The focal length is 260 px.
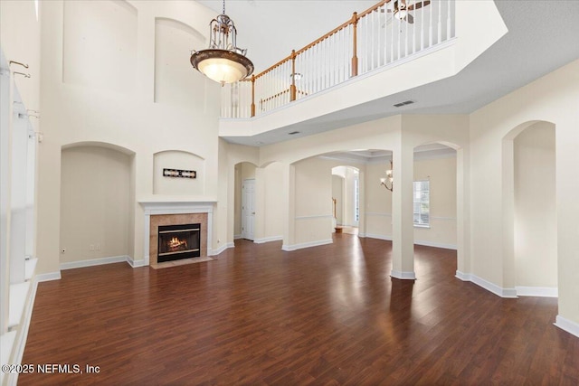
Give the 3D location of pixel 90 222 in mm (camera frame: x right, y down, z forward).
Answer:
(-4519, 679, 5832)

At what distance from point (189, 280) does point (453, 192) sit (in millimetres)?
7789

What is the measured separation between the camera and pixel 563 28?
240cm

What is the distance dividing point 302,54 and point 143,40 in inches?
148

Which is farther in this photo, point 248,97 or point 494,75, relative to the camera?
point 248,97

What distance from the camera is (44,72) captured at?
489 cm

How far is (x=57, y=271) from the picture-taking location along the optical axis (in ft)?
16.1

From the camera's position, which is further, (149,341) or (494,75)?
(494,75)

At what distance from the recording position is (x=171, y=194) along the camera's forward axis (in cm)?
646

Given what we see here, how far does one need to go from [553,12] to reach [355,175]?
12.2m

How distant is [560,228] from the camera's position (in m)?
3.22

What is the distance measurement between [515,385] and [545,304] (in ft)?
8.29

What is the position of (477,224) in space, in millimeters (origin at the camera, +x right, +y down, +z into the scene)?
(3476, 586, 4746)

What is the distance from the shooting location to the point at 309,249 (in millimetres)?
7879

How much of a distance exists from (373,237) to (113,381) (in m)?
9.14

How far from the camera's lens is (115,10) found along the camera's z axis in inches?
228

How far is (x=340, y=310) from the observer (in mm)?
3613

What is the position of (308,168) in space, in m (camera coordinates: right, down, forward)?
(0.64, -0.80, 8.41)

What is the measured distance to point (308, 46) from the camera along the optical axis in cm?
551

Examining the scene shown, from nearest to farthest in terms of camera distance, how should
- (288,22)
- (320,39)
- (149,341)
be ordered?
(149,341), (320,39), (288,22)

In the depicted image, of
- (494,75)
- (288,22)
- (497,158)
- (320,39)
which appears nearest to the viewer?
(494,75)

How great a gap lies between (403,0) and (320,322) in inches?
212
